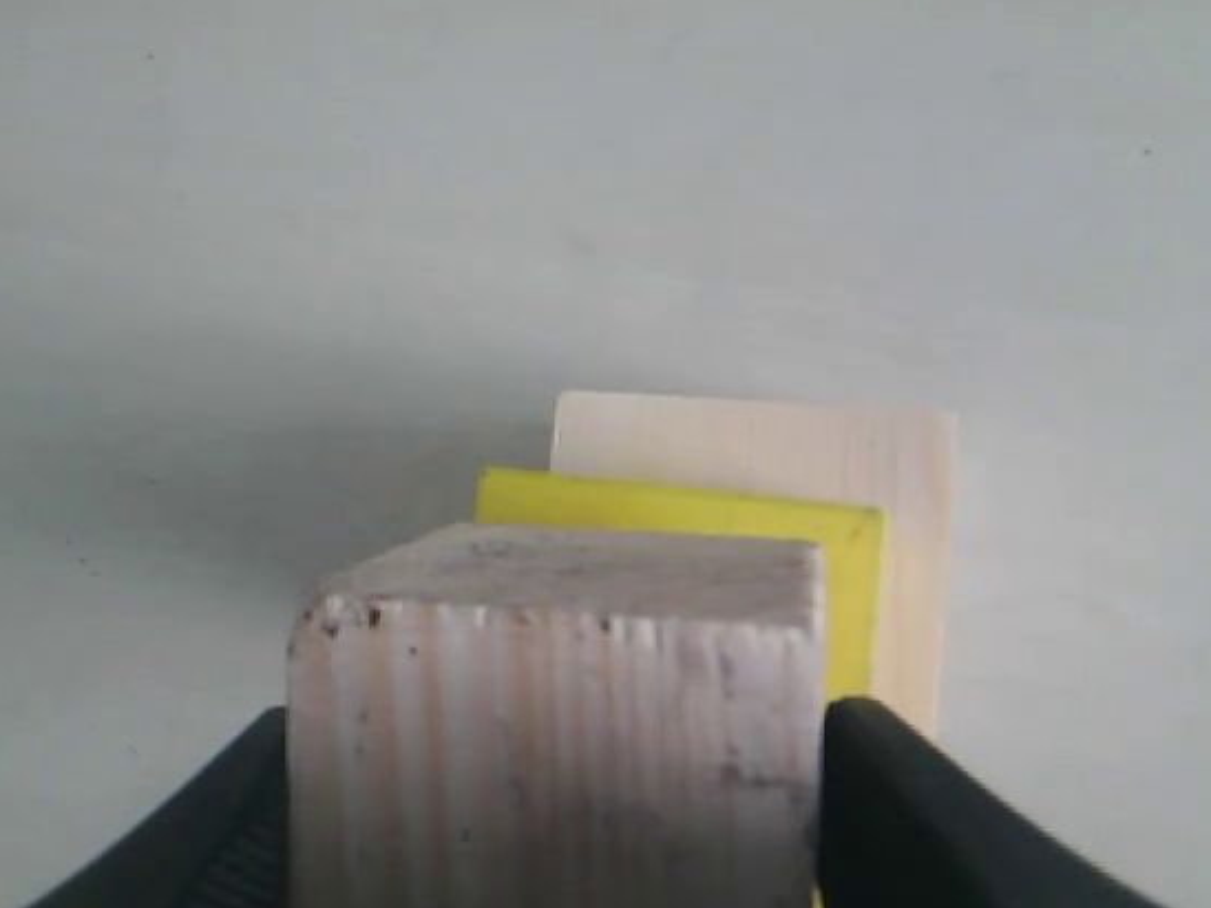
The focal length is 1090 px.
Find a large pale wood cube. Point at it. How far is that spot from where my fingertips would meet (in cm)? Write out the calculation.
Where the fingertips would meet: pixel (571, 787), depth ≈ 12.0 cm
Large pale wood cube: pixel (557, 727), depth ≈ 9.7 cm
Ahead = object depth − fingertip depth = 9.7 − 12.0 = -2.3 cm
Right of the fingertips ≈ -0.2 cm
Down from the fingertips ≈ -1.2 cm
Straight-line distance = √(ahead² + right² + down²) = √((-2.3)² + (-0.2)² + (-1.2)²) = 2.6 cm
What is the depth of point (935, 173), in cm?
28.9
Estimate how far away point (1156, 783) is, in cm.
26.5
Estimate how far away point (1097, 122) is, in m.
0.278
